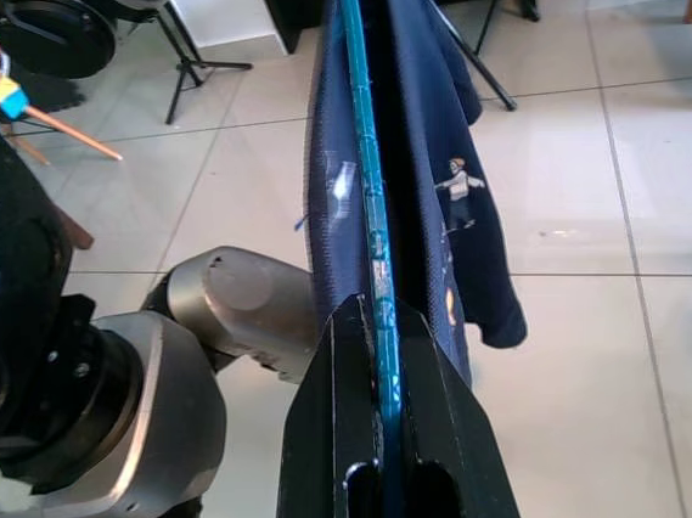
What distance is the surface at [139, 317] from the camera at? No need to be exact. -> The depth is 29 cm.
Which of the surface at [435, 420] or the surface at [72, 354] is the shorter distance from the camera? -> The surface at [435, 420], it seems.
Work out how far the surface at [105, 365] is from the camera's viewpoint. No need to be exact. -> I'd say 24 cm.
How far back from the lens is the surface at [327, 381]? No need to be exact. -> It's roughly 7 cm from the lens.
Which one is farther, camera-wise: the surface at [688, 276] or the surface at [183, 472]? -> It's the surface at [688, 276].
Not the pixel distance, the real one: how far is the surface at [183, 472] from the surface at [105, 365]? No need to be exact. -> It comes to 8 cm.
